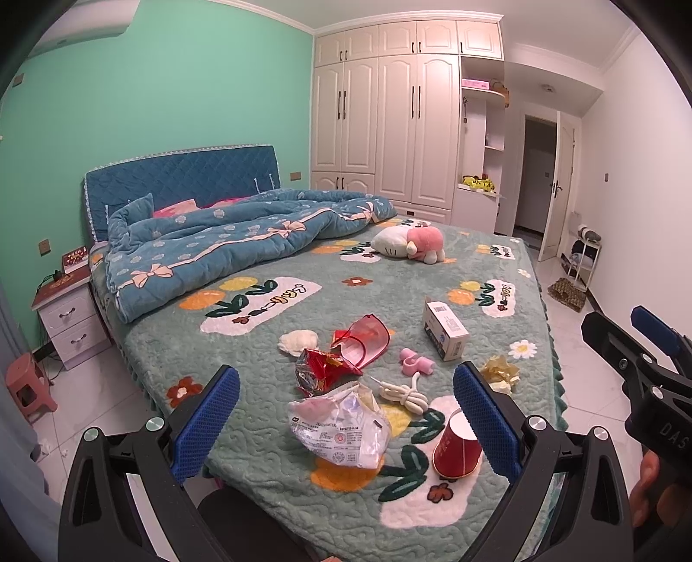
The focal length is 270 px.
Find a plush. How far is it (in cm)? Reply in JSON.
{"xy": [421, 242], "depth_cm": 90.9}
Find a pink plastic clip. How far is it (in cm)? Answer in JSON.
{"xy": [414, 363], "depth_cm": 44.3}
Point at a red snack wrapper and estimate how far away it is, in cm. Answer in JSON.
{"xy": [318, 369], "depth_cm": 38.8}
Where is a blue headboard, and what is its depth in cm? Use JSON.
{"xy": [212, 174], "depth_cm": 175.2}
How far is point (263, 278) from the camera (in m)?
0.790
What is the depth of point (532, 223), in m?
3.935
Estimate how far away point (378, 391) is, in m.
0.413
